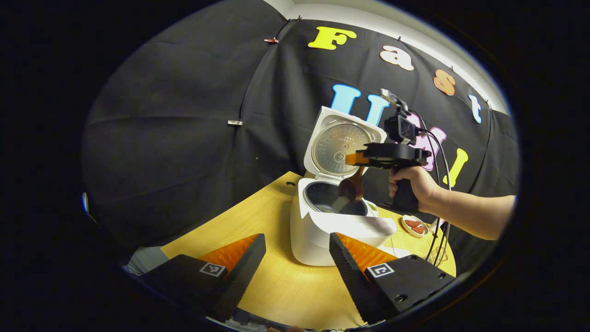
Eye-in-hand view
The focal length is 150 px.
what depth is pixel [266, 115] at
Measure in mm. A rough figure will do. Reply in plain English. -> It's about 835 millimetres away.
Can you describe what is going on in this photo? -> Seen through a fisheye lens, a white rice cooker stands open on a wooden table. A hand reaches in from the right holding a black gripper device over the cooker, while another gripper's jaws are visible in the foreground. Behind them, colourful letters are attached to a black cloth backdrop.
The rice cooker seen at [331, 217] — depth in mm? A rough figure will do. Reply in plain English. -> I'd say 253 millimetres.
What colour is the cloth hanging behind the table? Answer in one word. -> Black
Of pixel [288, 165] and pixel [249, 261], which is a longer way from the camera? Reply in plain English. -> That would be pixel [288, 165].
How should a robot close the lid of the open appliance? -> Once the other gripper is clear of the opening, push the raised lid gently forward and down until it shuts.
